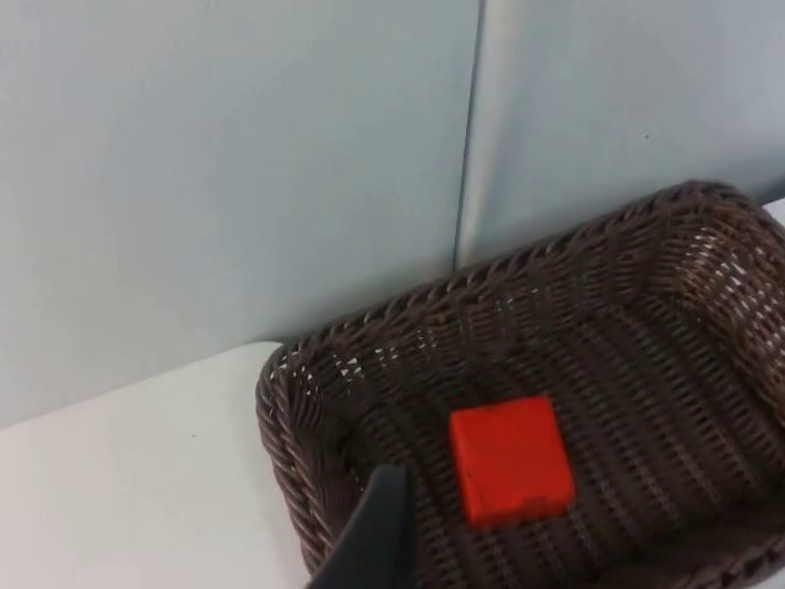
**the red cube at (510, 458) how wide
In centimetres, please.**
5.1

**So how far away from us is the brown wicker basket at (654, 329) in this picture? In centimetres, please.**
43.1

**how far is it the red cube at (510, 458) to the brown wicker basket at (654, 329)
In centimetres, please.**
13.8

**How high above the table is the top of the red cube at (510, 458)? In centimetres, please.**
7.0

